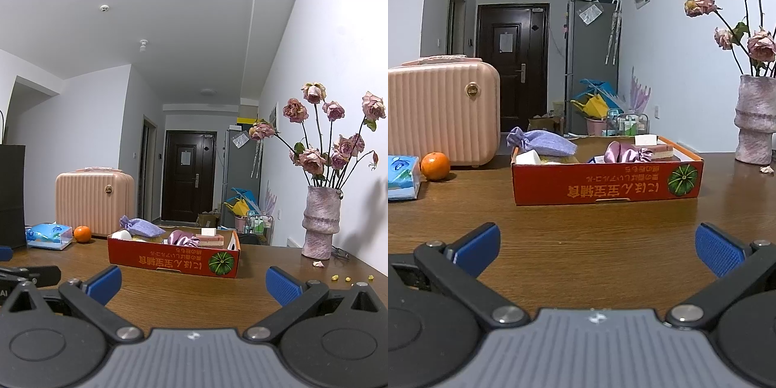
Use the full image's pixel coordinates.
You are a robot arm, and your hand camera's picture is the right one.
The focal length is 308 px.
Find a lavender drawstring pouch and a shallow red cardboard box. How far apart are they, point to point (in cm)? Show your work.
Lavender drawstring pouch: at (541, 141), depth: about 55.3 cm
Shallow red cardboard box: at (606, 189), depth: about 50.2 cm
Difference in the image plane: about 14.2 cm
Depth difference = 55.3 - 50.2 = 5.1 cm
Straight-line distance = sqrt(difference in the image plane^2 + depth difference^2) = sqrt(14.2^2 + 5.1^2) = 15.1 cm
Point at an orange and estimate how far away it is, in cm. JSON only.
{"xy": [435, 165], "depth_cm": 55.8}
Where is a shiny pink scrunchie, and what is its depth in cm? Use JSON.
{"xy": [624, 154], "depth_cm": 51.9}
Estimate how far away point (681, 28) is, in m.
1.698
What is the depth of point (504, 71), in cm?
469.2
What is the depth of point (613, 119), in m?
2.390
